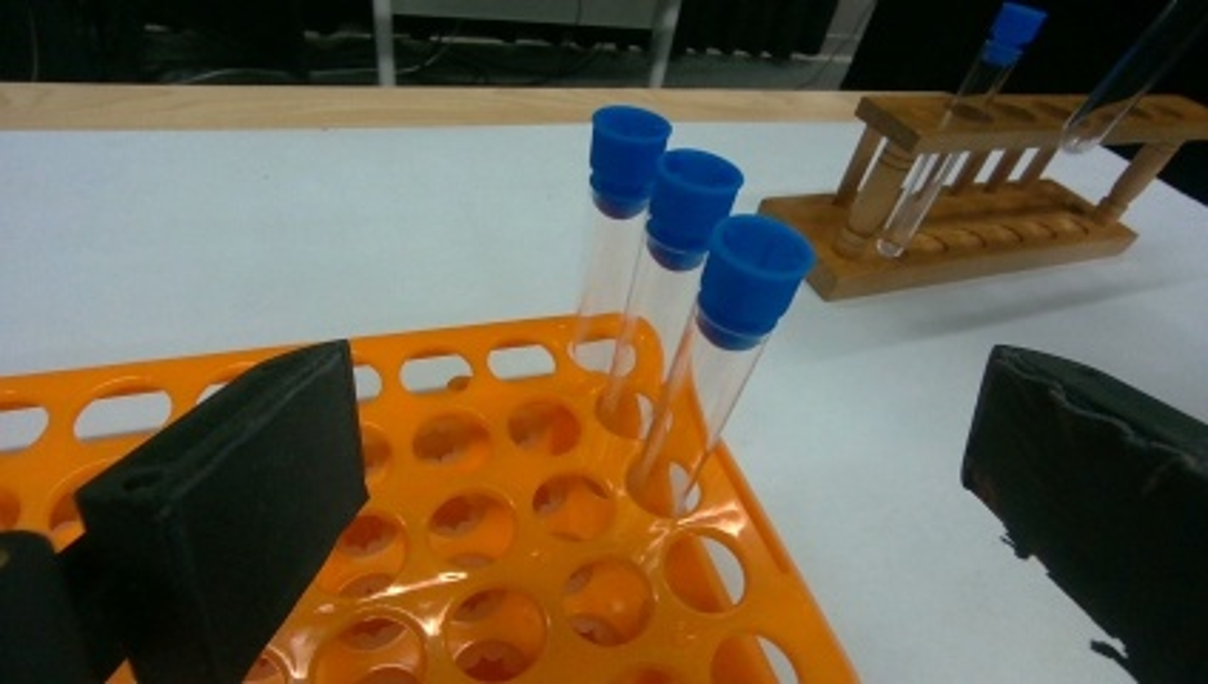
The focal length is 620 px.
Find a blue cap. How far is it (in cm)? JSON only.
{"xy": [631, 132], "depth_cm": 12.5}
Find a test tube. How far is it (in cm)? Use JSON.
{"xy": [762, 257], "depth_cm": 9.9}
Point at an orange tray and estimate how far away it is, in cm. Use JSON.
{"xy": [505, 577], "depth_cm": 12.4}
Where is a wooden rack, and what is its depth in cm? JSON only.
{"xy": [1009, 220], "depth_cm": 35.7}
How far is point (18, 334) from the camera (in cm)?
20.3
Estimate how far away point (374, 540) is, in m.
0.13
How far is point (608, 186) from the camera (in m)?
0.13
